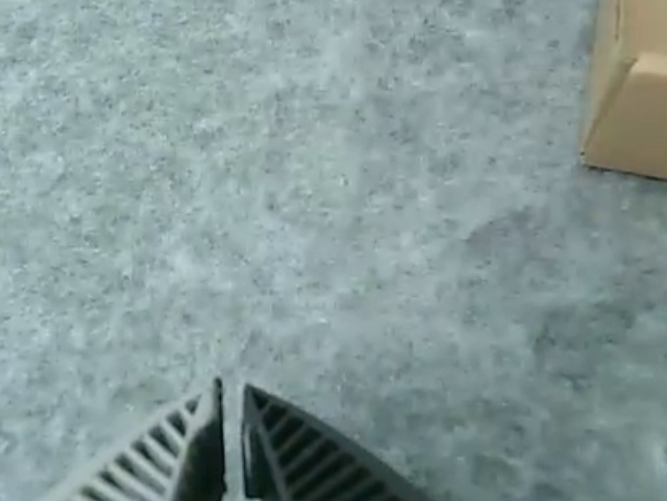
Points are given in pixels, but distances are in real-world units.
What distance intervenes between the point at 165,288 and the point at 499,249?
90 mm

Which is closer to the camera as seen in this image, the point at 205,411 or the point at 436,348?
the point at 205,411

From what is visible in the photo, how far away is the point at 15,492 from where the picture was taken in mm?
174

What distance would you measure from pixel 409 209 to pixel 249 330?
5.5 centimetres

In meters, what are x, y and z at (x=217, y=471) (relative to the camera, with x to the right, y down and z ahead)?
(-0.019, 0.037, 0.120)

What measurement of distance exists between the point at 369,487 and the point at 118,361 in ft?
0.354

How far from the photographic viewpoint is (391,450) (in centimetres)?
17.8

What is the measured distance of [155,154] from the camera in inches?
8.18

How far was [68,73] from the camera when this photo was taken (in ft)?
0.722

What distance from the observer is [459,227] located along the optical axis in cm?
20.1

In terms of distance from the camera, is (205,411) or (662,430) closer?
(205,411)

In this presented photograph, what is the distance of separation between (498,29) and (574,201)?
5.9 centimetres

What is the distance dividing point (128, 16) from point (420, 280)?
0.123 meters

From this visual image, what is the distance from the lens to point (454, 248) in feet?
0.650

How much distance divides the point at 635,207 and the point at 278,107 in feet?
0.334

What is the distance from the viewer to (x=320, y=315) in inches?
7.52

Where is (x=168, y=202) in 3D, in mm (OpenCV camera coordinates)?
(-46, -13, 202)

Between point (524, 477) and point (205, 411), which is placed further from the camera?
point (524, 477)

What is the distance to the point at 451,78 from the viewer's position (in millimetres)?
219

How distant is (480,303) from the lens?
0.631 feet

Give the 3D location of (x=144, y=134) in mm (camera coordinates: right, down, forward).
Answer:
(-55, -34, 211)
